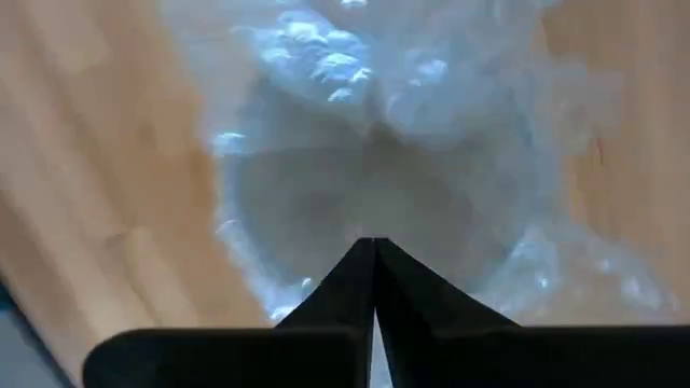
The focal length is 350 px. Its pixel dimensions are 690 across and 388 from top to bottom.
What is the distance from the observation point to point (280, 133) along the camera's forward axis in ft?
0.66

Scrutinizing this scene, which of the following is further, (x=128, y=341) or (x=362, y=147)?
(x=362, y=147)

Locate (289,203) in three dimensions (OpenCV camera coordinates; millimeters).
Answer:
(-34, 4, 213)

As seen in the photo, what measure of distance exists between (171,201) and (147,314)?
95mm

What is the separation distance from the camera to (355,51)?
18.2cm

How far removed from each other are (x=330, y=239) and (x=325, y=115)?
7.4 cm

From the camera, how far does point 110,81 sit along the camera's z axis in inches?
8.13

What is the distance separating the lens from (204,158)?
212 millimetres

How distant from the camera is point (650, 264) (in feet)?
0.63

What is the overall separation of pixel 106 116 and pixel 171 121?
4.4cm

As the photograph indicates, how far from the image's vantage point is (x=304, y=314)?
0.203ft

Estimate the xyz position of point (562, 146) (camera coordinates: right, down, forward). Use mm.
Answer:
(114, -26, 182)

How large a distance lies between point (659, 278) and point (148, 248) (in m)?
0.31

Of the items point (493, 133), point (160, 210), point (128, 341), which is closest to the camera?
point (128, 341)

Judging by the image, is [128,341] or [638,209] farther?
[638,209]

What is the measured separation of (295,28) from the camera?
0.600 ft

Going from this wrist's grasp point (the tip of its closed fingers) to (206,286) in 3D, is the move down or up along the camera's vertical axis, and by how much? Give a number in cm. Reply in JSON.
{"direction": "down", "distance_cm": 4.3}

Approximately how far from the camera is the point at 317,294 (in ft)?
0.23

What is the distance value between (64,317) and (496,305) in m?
0.31

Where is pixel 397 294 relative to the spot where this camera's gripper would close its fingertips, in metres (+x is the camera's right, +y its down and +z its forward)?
(0.001, 0.003, -0.032)

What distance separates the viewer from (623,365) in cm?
3.6

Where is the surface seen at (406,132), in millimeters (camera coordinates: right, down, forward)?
(34, -35, 191)

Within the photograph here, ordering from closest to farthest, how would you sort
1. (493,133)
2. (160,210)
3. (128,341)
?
(128,341)
(493,133)
(160,210)

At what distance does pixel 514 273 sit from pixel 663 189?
8.6 centimetres

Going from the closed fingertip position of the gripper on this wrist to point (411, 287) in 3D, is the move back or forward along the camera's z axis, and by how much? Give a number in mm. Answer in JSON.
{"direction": "back", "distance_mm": 37}

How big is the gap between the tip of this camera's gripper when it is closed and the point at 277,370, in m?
0.08

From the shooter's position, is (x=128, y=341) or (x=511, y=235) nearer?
(x=128, y=341)
